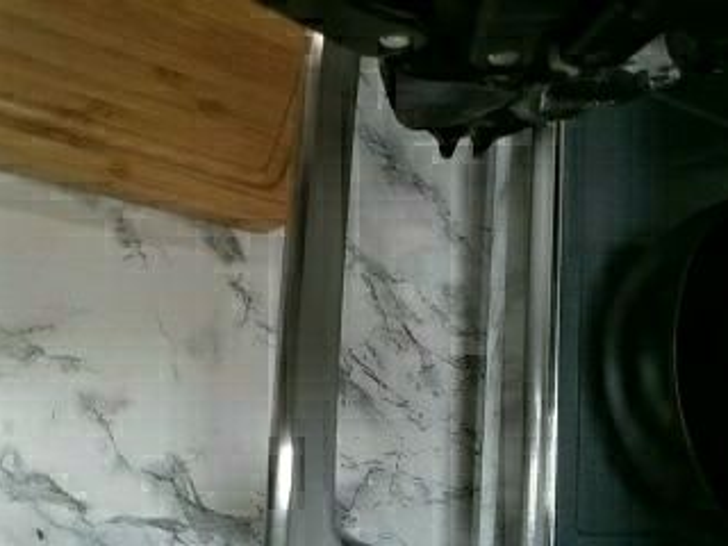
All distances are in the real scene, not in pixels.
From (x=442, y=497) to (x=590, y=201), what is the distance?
166 mm

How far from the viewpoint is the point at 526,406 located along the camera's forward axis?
0.319 metres

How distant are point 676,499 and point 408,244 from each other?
0.536ft

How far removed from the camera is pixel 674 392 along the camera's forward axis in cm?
28.2

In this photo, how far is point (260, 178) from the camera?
0.983ft

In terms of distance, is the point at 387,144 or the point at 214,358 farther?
the point at 387,144

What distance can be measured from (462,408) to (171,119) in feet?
0.643

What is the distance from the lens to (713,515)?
28.8cm

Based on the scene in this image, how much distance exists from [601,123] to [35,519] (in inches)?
12.78

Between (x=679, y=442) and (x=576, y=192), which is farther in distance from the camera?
(x=576, y=192)

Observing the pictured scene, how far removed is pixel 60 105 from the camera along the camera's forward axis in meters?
0.263

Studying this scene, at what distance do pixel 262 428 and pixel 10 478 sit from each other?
9.9 cm

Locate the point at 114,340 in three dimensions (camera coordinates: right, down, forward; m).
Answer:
(-0.100, 0.027, 0.280)

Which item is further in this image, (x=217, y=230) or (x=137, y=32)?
(x=217, y=230)

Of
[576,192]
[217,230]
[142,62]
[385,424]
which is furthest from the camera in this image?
[576,192]

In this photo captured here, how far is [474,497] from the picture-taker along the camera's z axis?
35.0 centimetres

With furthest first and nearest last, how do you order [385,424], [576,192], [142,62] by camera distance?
[576,192] > [385,424] > [142,62]

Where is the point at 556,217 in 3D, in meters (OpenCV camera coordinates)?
(0.092, -0.027, 0.340)

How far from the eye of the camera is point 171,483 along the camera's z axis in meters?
0.284

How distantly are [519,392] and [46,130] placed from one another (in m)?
0.228

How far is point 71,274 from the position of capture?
276 mm

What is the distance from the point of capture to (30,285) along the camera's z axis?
0.268 m

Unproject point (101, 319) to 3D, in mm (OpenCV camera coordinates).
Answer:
(-105, 19, 279)
